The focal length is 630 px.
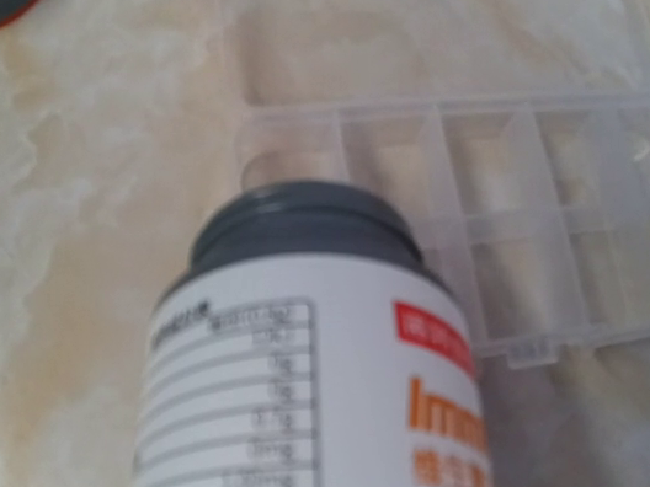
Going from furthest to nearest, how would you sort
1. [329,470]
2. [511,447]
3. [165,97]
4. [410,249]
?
1. [165,97]
2. [511,447]
3. [410,249]
4. [329,470]

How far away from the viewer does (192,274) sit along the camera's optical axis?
0.085 metres

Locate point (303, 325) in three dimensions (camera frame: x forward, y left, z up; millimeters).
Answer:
(74, 3, -10)

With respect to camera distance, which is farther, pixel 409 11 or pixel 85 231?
pixel 409 11

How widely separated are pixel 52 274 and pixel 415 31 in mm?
124

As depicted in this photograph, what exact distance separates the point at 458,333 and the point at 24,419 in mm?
108

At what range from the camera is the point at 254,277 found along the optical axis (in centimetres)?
7.9

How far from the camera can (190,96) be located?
0.555 ft

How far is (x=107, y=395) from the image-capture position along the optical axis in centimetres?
14.2

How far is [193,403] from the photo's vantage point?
7.2 cm

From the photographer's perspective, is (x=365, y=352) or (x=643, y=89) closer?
(x=365, y=352)

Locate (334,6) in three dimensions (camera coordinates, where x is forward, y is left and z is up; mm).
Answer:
(183, -3, 72)

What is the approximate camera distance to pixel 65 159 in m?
0.160

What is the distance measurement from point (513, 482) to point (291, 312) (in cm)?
9.9

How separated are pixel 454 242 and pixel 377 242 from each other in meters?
0.079

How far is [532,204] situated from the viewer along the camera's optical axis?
169 millimetres

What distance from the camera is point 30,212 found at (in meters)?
0.154

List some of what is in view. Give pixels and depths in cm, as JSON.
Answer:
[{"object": "pill box", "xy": [509, 213], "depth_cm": 16.7}, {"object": "white bottle", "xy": [312, 385], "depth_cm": 6.9}]
